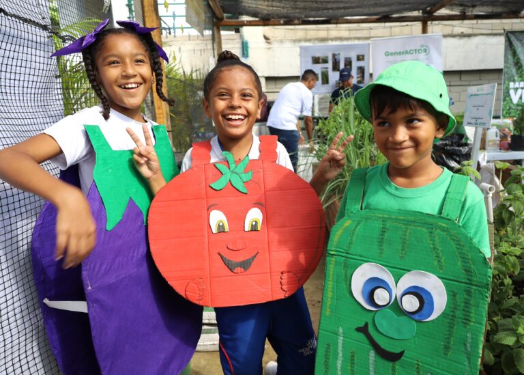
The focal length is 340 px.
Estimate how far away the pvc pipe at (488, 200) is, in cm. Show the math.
Edge pixels: (482, 182), (492, 222)
Real span ≈ 20.0 cm
Apparent span = sqrt((492 - 482)^2 + (222 - 182)^2) = 41 px
Distance from the camera = focal length * real span / apparent span = 340 * 20.0 / 41 = 165.9 cm
